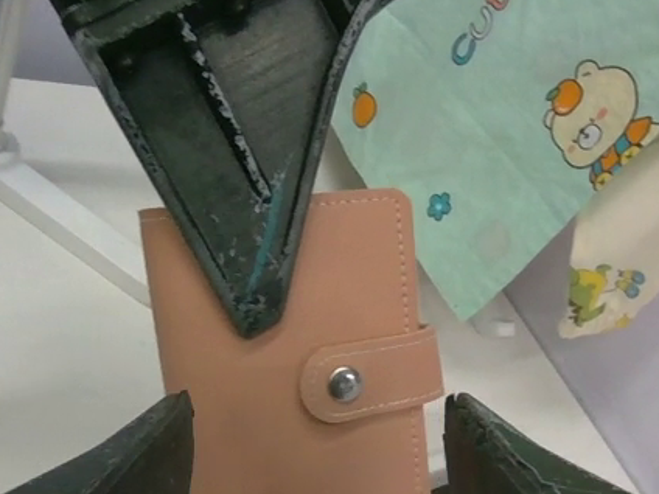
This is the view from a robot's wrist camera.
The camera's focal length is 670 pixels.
How far is the tan leather at column 311, row 463 beyond where the jaws currently end, along the gripper axis?
The gripper's remaining advance to be level with the tan leather at column 311, row 463 is 0.01 m.
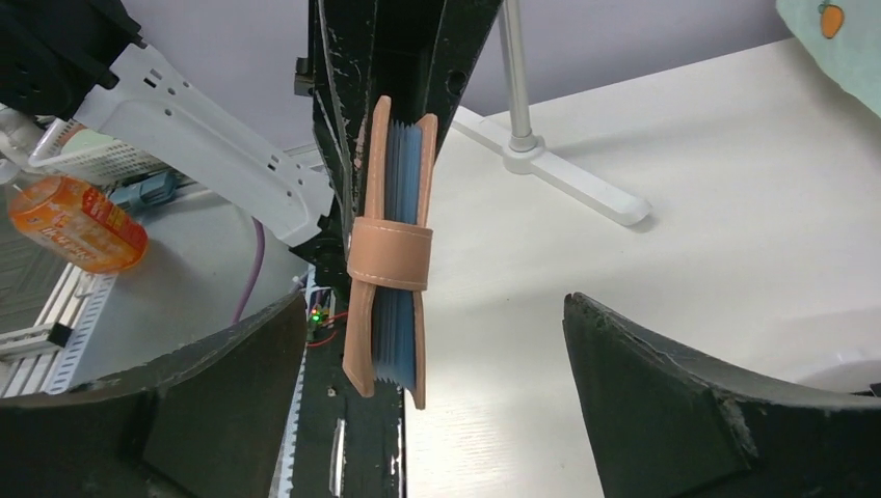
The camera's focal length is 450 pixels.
How far is the tan leather at column 390, row 251 beyond where the jaws currently end, along the gripper axis?
The gripper's remaining advance to be level with the tan leather at column 390, row 251 is 0.01 m.
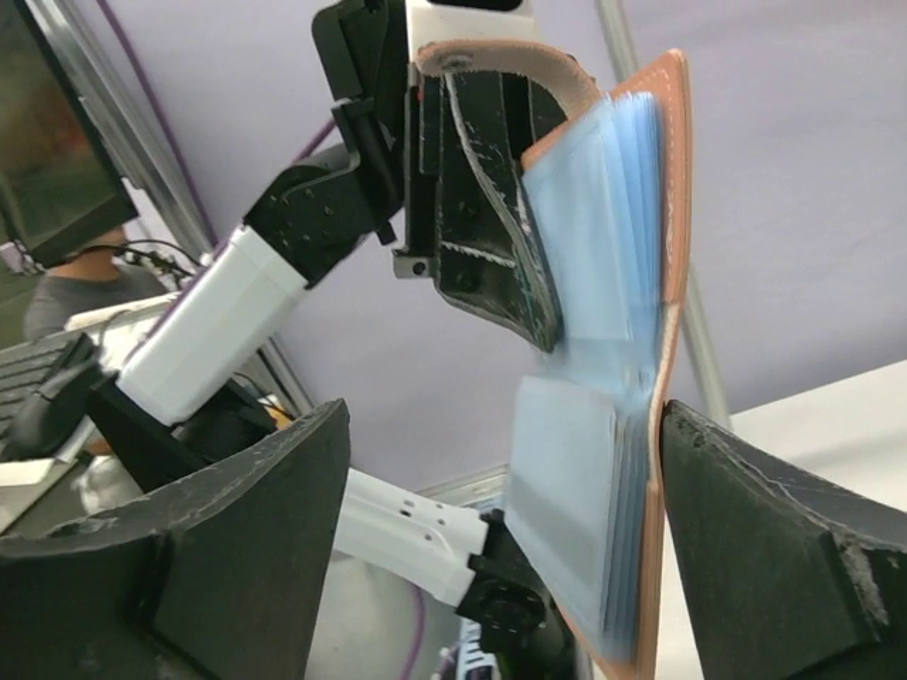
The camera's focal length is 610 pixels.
How far is the tan leather at column 529, row 60 beyond where the jaws currently end, along the gripper axis?
The gripper's remaining advance to be level with the tan leather at column 529, row 60 is 0.09 m.
